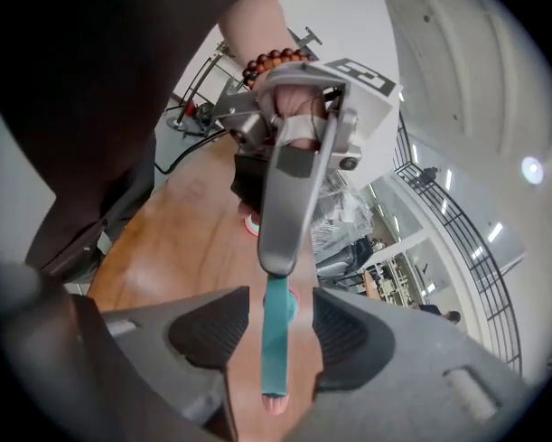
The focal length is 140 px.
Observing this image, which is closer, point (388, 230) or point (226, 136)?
point (226, 136)

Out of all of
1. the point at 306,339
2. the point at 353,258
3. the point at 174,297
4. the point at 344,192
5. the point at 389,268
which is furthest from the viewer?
the point at 389,268

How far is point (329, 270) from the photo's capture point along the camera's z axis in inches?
63.12

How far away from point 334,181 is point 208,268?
0.960 m

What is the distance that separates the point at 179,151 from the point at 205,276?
1.544 meters

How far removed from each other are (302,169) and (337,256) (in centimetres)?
165.7

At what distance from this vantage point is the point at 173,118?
1191 millimetres

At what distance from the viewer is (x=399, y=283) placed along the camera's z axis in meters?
2.341

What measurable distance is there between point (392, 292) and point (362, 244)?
2396 mm

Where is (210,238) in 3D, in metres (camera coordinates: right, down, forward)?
(-0.141, 0.037, 0.280)

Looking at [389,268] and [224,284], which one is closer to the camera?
[224,284]

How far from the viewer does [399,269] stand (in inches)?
98.69

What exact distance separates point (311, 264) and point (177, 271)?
46.7 centimetres

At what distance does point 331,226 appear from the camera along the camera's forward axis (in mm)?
991

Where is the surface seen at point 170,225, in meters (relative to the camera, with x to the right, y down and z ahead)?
(-0.201, 0.009, 0.224)

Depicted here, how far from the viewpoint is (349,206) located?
2.889ft

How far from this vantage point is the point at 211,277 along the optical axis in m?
0.241

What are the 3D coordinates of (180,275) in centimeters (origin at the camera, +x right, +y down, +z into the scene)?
(-16.5, 9.3, 20.0)

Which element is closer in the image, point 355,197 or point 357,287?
point 355,197

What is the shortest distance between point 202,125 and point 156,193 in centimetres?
189.8

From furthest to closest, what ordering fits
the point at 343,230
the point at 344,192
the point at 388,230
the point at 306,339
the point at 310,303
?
the point at 388,230 > the point at 343,230 > the point at 344,192 > the point at 310,303 > the point at 306,339

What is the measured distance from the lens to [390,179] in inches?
137.45

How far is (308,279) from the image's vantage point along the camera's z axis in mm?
468
